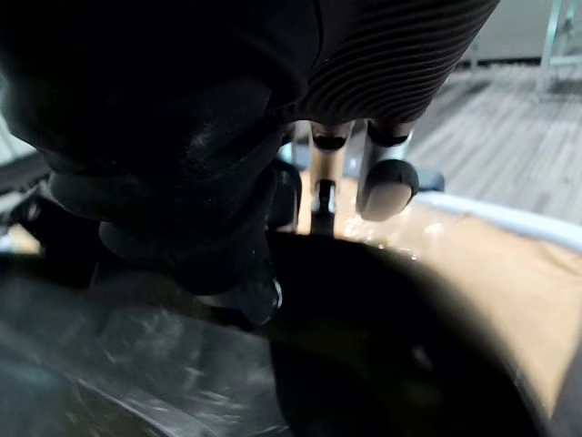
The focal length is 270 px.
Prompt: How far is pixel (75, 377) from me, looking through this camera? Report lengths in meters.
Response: 0.112

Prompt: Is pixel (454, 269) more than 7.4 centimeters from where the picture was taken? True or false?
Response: True

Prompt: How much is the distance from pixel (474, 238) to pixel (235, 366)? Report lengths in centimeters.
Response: 10.2

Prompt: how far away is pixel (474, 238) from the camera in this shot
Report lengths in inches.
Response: 4.3

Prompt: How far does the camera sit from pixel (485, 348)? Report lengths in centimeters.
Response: 8.3

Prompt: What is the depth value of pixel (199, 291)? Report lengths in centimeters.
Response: 6.2

